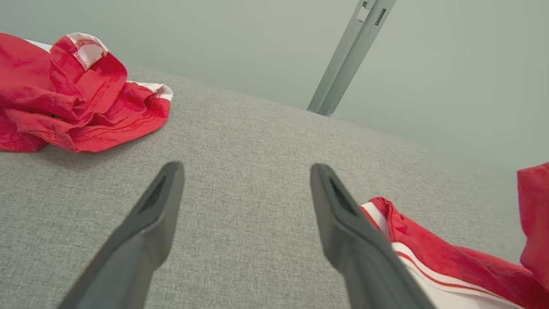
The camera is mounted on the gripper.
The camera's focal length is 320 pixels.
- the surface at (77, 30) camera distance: 62.4 cm
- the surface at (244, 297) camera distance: 19.6 cm
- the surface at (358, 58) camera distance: 75.0 cm
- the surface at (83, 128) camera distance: 22.1 cm
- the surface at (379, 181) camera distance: 36.1 cm
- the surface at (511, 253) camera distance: 34.9 cm
